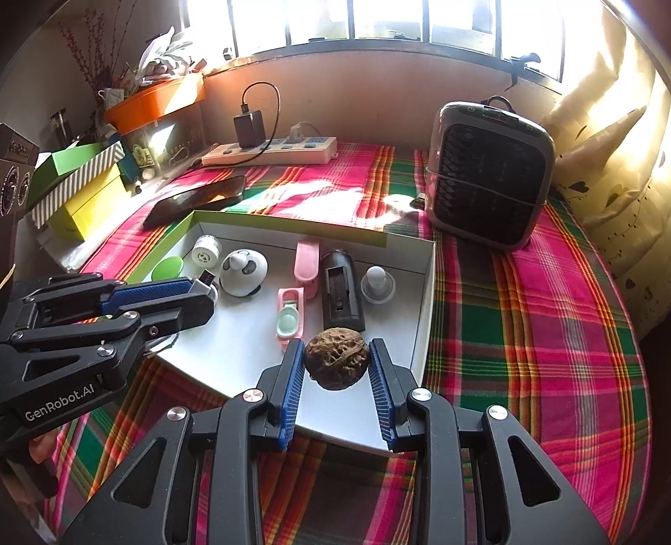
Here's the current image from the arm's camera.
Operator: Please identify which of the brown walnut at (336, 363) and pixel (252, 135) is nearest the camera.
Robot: The brown walnut at (336, 363)
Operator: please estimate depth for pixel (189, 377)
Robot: Around 0.130 m
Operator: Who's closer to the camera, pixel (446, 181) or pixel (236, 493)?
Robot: Pixel (236, 493)
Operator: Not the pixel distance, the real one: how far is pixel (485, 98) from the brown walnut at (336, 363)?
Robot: Around 0.506 m
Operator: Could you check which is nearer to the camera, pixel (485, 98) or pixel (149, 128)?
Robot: Pixel (485, 98)
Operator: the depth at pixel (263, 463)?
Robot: Around 0.119 m
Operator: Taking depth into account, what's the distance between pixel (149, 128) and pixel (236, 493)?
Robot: Around 0.636 m
